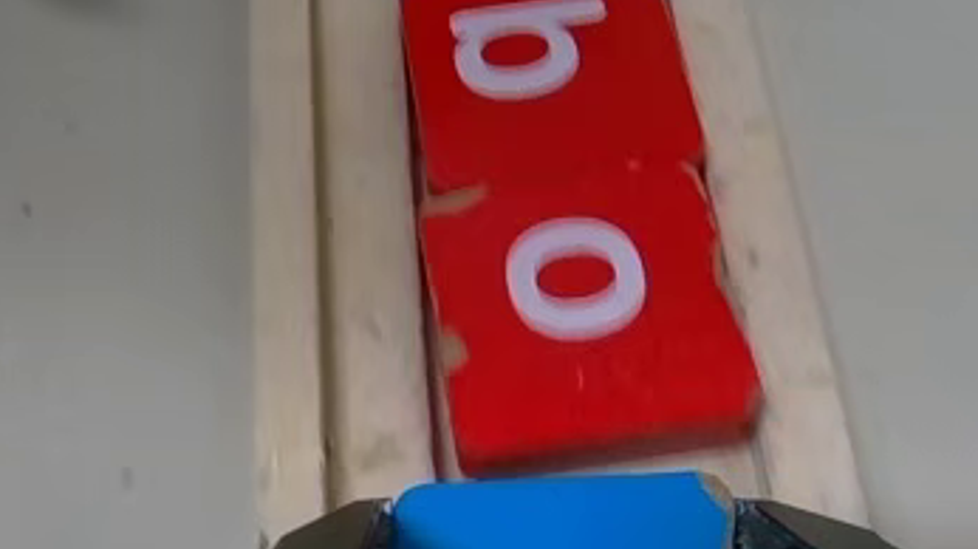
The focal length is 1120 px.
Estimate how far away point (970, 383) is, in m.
0.117
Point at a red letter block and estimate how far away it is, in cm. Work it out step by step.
Pixel: (580, 309)
Endpoints: (443, 332), (726, 294)
Size in pixels = √((726 − 443)² + (332 − 294)²) = 286 px
Actual size ≈ 2.8 cm
Distance = focal length × actual size ÷ size in pixels = 1120 × 2.8 ÷ 286 = 11.0 cm
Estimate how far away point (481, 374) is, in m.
0.110
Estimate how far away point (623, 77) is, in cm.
12.3
